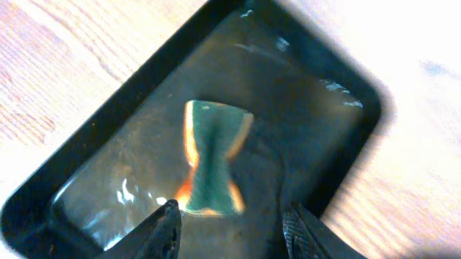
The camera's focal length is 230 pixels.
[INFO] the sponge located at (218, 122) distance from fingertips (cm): 10
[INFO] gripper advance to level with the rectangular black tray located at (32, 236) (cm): 4
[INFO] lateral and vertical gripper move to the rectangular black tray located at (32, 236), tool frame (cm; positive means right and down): [-14, 6]
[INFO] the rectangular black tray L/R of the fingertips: left
